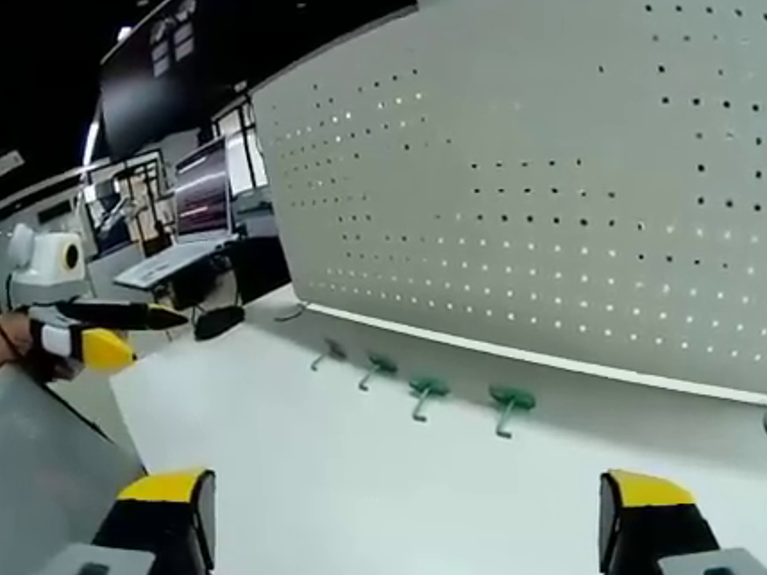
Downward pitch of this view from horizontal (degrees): 20°
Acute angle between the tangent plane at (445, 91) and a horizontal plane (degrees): 90°
